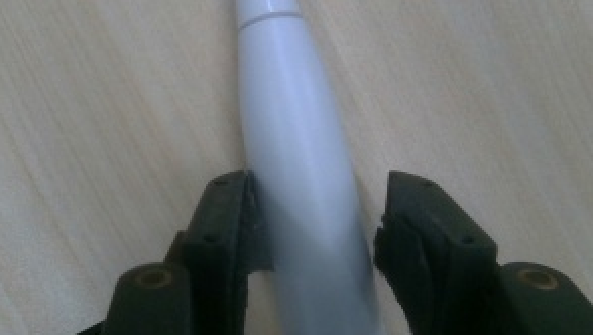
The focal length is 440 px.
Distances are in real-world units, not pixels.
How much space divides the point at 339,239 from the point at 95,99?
76mm

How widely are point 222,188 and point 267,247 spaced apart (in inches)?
0.69

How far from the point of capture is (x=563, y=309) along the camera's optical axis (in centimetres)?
6.2

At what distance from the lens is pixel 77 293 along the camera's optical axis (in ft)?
0.381

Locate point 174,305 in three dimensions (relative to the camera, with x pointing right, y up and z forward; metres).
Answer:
(-0.017, -0.019, 0.060)

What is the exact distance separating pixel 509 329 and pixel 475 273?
11mm

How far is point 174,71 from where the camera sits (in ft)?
0.388

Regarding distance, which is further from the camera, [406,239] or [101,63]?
[101,63]

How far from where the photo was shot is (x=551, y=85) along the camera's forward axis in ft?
0.429

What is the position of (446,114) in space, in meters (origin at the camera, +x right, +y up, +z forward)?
(0.043, 0.015, 0.127)

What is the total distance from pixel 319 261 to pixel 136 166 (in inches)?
2.32

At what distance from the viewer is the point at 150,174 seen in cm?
11.8

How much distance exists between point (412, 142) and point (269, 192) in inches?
2.06

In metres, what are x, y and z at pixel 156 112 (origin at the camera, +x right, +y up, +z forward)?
(-0.038, 0.015, 0.118)

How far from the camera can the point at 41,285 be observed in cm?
11.5

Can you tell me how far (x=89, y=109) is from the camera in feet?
0.380

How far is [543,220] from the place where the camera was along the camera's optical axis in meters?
0.131

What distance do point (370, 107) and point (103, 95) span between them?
0.073 meters

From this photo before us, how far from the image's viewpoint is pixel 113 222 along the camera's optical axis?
0.117 m

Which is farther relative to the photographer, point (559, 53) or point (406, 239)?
point (559, 53)

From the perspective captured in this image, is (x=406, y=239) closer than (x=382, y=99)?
Yes
